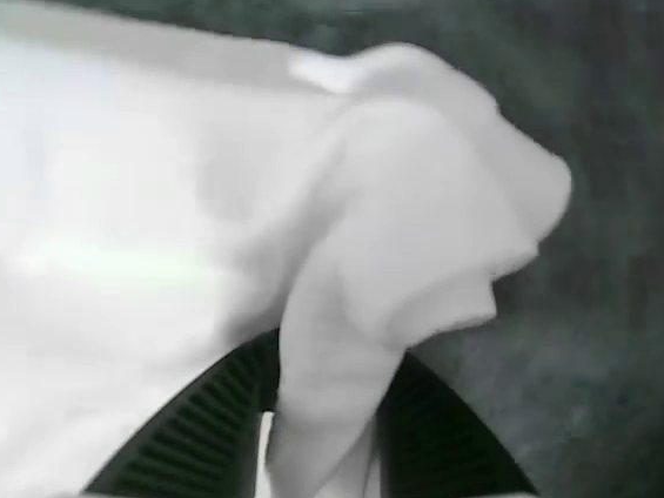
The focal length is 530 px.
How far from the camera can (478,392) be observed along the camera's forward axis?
0.130m

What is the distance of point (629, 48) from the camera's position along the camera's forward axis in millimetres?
98

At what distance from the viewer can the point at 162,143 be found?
104mm

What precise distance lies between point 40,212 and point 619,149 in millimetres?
117

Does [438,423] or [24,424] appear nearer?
[438,423]

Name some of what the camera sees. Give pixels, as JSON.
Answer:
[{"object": "white shirt", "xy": [416, 246]}]

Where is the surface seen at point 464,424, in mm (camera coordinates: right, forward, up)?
(25, 97, -33)

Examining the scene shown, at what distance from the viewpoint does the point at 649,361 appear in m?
0.123

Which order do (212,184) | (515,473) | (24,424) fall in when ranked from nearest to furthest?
1. (515,473)
2. (212,184)
3. (24,424)

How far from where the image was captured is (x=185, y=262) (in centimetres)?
11.2

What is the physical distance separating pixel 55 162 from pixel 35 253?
2.0 centimetres

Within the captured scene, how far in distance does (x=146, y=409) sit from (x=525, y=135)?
0.104 metres

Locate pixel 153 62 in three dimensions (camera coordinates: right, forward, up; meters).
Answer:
(-0.033, 0.099, 0.034)

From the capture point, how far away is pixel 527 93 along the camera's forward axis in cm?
10.2

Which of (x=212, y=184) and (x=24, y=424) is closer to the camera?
(x=212, y=184)

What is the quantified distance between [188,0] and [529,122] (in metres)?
0.069

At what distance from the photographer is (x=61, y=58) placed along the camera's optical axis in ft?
0.324

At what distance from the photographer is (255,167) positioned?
10.5 centimetres
